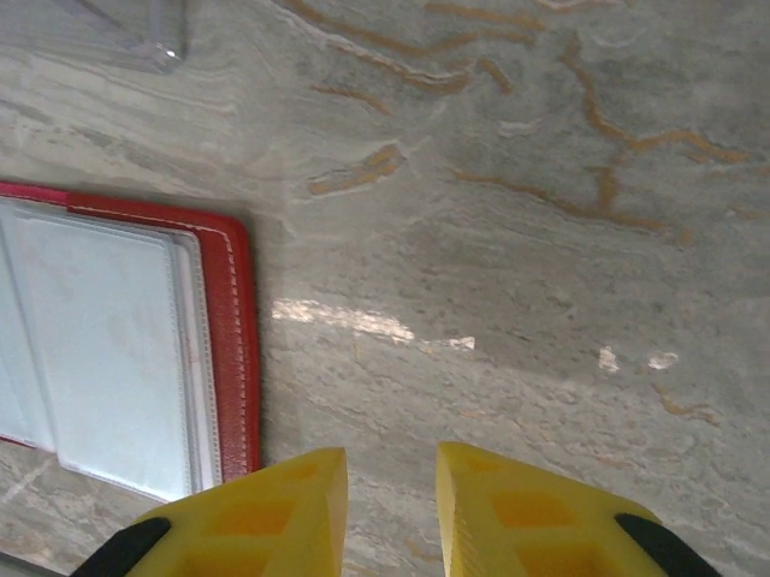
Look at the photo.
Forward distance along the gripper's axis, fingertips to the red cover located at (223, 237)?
1.6 in ahead.
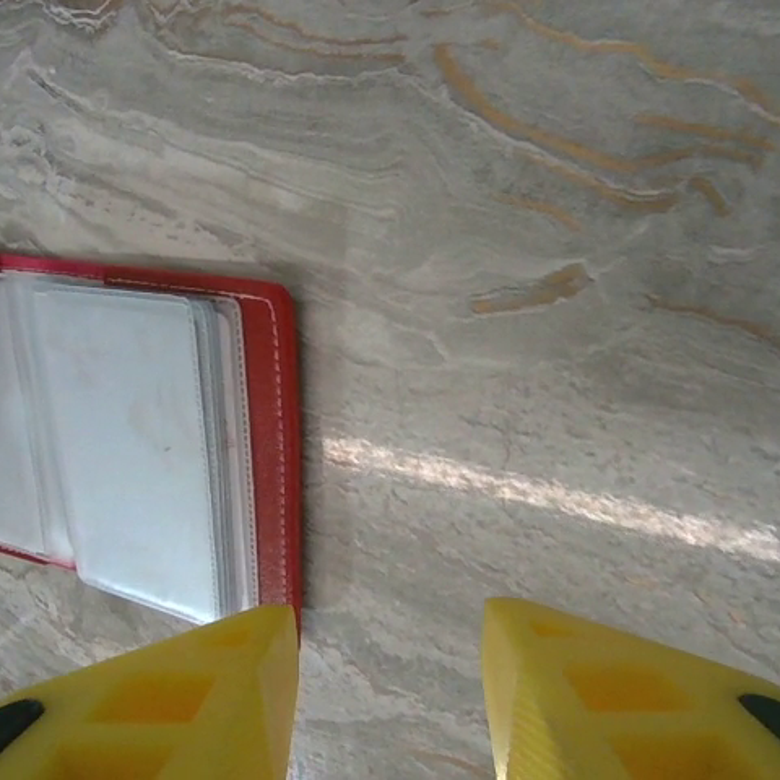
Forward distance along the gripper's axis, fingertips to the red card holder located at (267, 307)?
2.8 in ahead.
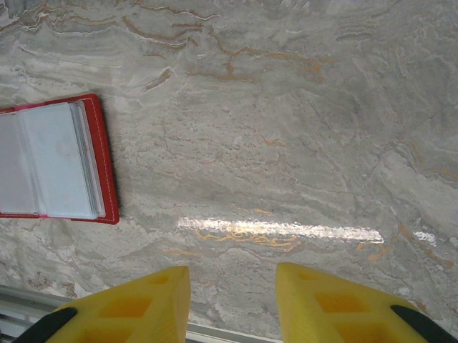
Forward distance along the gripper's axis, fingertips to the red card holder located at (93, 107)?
5.6 in ahead.
